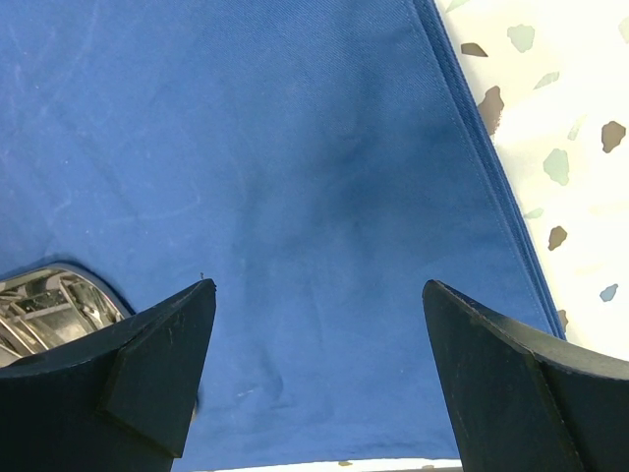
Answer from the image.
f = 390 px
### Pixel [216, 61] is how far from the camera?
6.7 inches.

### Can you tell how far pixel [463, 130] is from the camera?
6.3 inches.

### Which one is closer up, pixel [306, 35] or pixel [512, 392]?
Pixel [512, 392].

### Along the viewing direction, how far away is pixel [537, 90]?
6.0 inches.

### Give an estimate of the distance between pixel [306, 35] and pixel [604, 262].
6.7 inches.

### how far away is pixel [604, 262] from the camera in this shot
7.1 inches.

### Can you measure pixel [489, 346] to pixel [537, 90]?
4.5 inches.

